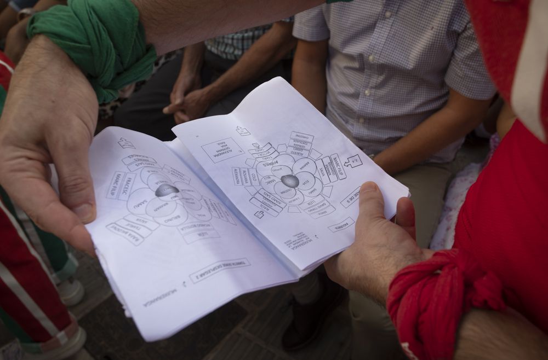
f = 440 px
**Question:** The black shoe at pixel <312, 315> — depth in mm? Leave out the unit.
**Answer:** 1043

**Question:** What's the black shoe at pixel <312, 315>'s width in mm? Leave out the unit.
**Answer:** 92

